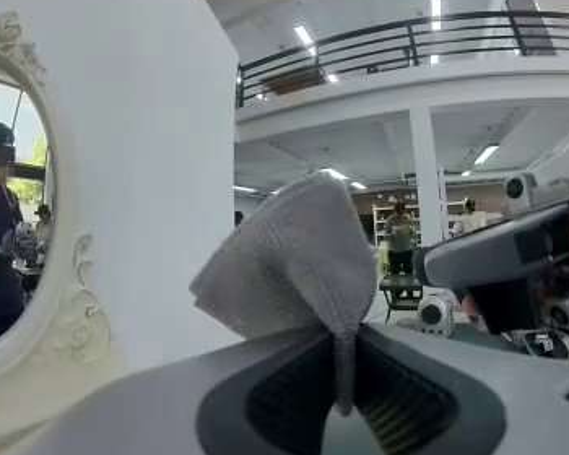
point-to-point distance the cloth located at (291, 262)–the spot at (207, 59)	112 cm
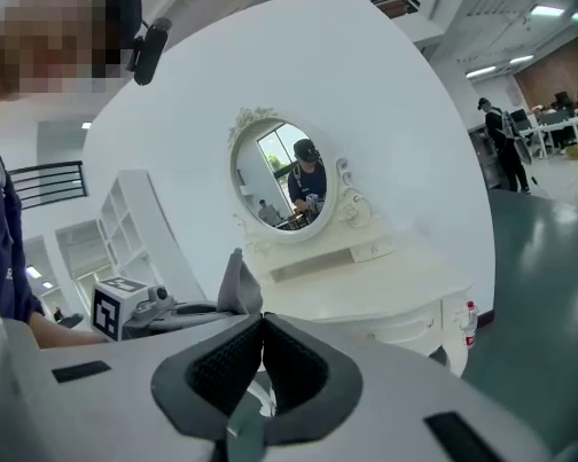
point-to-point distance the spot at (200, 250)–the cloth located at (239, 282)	106 cm
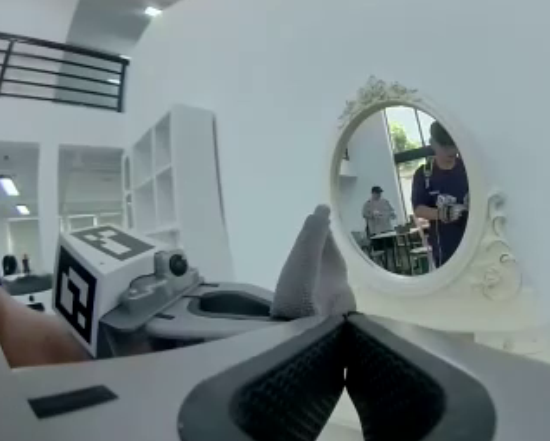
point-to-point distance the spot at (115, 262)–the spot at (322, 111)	89 cm
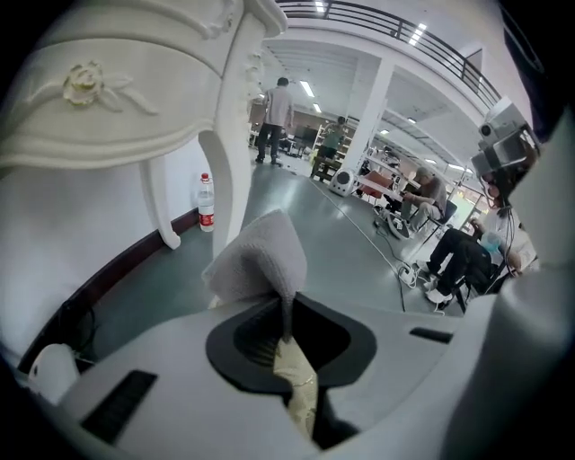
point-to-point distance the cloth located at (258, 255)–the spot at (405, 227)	214 cm
